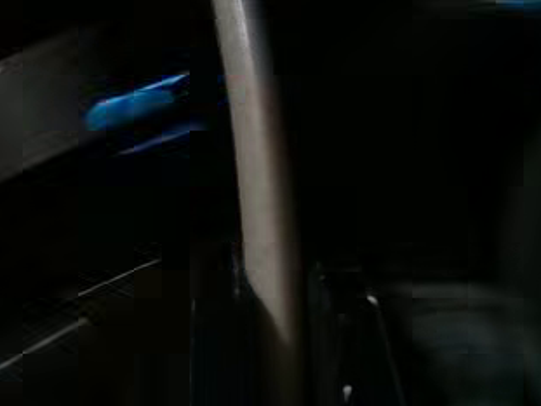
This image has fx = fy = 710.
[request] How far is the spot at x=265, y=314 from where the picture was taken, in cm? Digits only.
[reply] 8.6
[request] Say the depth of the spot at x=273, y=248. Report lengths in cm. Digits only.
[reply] 9.2
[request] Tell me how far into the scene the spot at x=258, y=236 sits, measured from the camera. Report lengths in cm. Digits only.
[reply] 9.4
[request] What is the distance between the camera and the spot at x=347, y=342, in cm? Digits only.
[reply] 8.0
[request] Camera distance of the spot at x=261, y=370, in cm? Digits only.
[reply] 8.1
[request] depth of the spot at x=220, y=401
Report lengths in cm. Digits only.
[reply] 7.4
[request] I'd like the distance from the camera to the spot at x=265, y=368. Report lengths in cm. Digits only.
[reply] 8.1
